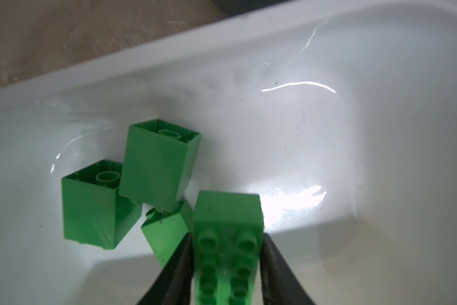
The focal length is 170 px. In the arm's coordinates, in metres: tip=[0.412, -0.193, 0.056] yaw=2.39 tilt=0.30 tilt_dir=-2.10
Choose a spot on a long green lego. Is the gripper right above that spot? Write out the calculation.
Long green lego: pixel (228, 217)
Spot straight below the gripper: (227, 245)
Offset right in the picture ≈ 0.002 m
Offset up in the picture ≈ 0.025 m
Picture right, in the arm's axes = (cos(yaw), sin(yaw)) = (cos(2.39), sin(2.39)) = (-0.731, 0.683)
Picture up, in the arm's axes = (-sin(yaw), cos(yaw)) = (-0.683, -0.731)
Move = offset right × picture right + offset up × picture up = 0.002 × (-0.731, 0.683) + 0.025 × (-0.683, -0.731) = (-0.019, -0.017) m
Target = tip + move = (0.412, -0.193) + (-0.019, -0.017) = (0.393, -0.210) m
Length of the move = √((-0.019)² + (-0.017)²) = 0.025 m
Lined up (within 0.02 m)? 0.025 ≥ 0.02, so no
